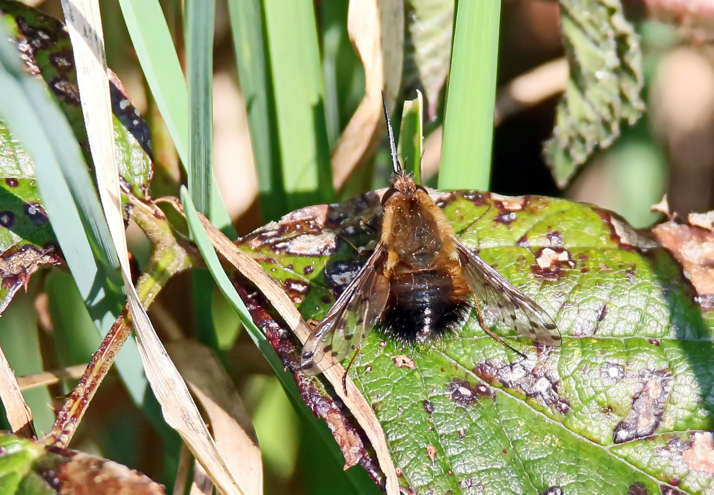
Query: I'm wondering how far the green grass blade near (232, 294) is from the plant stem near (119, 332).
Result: Somewhere around 7 mm.
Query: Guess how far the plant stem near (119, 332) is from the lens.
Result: That's 55 mm.
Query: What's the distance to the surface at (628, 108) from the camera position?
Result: Looks like 72 mm.
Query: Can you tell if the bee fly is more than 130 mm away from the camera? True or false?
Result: false
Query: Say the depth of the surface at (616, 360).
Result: 58 mm from the camera.
